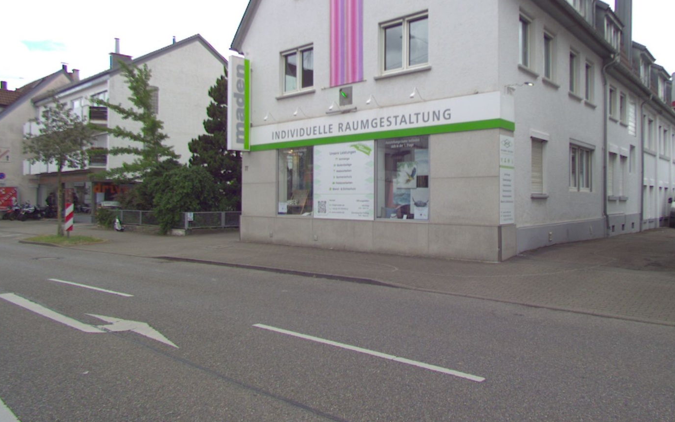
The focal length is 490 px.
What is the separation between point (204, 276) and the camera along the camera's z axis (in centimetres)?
1067

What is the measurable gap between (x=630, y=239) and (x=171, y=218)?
17.9 metres

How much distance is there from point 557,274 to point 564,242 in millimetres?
5248

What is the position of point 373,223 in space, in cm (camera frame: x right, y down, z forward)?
(100, 33, 1322)

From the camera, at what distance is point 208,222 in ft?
71.1

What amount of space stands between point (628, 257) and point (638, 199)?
12917mm

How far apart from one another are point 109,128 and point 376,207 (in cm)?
2399

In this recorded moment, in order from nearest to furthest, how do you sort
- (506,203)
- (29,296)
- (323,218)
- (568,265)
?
(29,296)
(568,265)
(506,203)
(323,218)

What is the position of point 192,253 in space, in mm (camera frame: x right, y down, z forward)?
(-4221, 1207, 14681)

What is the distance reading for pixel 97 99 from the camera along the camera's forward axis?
33.2 m

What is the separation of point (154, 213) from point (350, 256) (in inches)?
463

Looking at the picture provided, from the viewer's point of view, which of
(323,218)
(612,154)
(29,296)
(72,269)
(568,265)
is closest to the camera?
(29,296)

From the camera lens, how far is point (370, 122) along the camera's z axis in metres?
13.2

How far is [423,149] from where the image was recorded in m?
12.7

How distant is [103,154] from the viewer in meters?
27.6

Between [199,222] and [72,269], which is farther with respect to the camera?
[199,222]

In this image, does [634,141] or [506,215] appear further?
[634,141]

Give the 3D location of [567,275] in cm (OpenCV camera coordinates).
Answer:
(438, 119, 906)

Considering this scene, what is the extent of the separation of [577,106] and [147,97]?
886 inches

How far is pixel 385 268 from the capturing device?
35.2 feet

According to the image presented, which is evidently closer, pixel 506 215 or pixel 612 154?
pixel 506 215

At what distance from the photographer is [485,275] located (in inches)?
377

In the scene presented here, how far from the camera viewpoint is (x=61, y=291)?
28.7 ft
